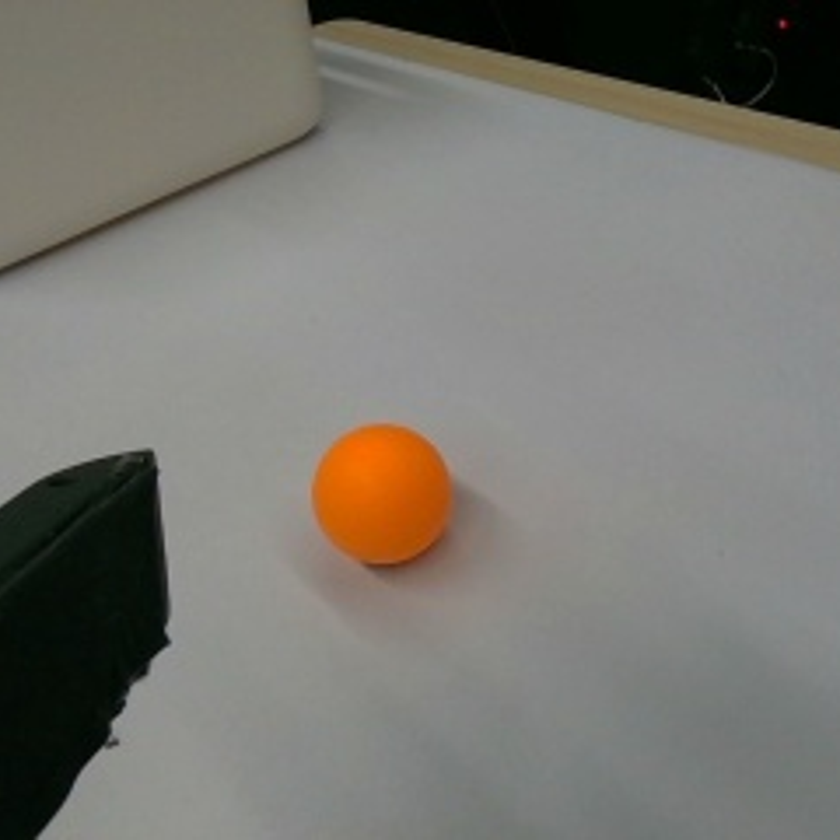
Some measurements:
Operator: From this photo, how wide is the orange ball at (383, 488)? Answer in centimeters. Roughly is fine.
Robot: I'd say 4 cm.
